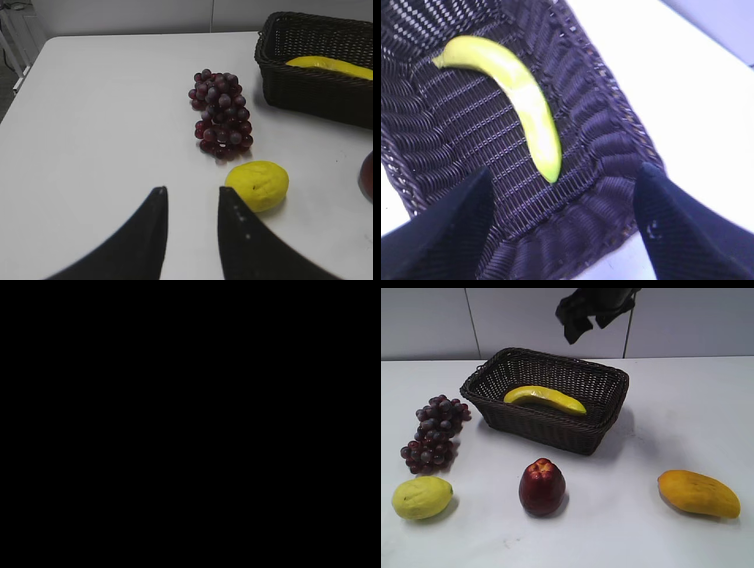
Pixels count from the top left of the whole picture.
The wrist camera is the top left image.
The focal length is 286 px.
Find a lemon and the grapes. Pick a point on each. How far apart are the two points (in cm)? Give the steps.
Lemon: pixel (258, 184), depth ≈ 31.7 cm
Grapes: pixel (221, 119), depth ≈ 40.0 cm
Gap across the image ≈ 8.1 cm
Depth gap = 40.0 - 31.7 = 8.3 cm
Distance = √(gap across the image² + depth gap²) = √(8.1² + 8.3²) = 11.6 cm
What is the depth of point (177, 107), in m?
0.48
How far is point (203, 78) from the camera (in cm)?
46.4
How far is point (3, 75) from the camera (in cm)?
166.5
